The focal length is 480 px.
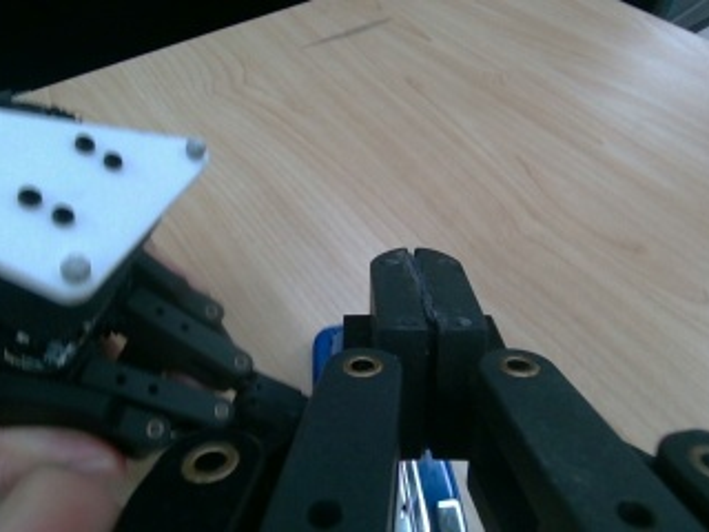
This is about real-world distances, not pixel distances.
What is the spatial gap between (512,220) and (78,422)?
0.23 meters

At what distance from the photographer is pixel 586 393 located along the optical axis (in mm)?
216

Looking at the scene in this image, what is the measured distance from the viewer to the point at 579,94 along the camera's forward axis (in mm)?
356

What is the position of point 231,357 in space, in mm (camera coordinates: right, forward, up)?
(-45, 178, -34)

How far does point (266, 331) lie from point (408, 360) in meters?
0.17

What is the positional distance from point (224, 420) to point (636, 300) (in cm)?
21.0

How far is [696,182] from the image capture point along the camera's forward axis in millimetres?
295

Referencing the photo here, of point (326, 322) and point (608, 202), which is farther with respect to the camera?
point (608, 202)

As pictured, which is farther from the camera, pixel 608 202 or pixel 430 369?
pixel 608 202

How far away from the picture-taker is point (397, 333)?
0.254 feet

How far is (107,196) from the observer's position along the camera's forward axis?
118 mm

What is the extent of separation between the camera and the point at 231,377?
0.18 metres

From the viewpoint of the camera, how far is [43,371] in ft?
0.46

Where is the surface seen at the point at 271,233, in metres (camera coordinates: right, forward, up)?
(-0.048, 0.283, 0.019)

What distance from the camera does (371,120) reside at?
34.4 centimetres

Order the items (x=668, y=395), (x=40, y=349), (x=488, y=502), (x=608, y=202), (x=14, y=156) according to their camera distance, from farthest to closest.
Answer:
1. (x=608, y=202)
2. (x=668, y=395)
3. (x=40, y=349)
4. (x=14, y=156)
5. (x=488, y=502)

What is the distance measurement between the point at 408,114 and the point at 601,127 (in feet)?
0.45
